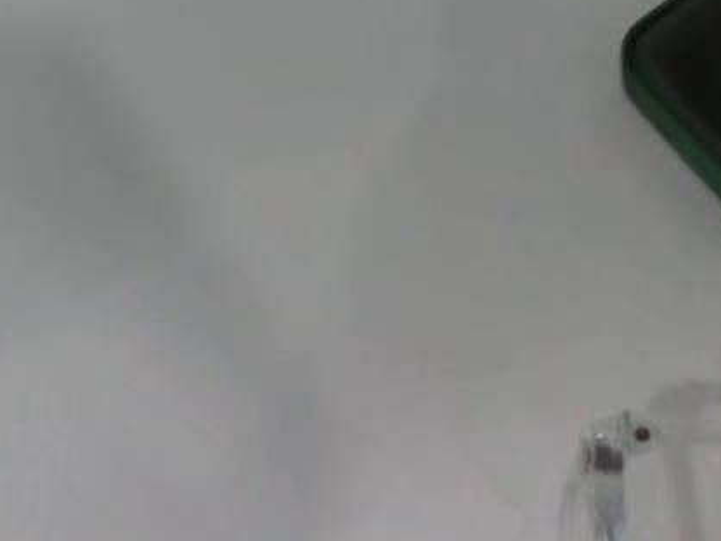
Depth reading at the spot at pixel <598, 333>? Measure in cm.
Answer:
about 22.2 centimetres
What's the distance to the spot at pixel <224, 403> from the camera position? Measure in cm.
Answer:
about 24.1 centimetres
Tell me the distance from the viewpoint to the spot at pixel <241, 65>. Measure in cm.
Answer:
about 26.7 centimetres
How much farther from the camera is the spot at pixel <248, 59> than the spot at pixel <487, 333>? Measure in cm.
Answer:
about 3.9 centimetres
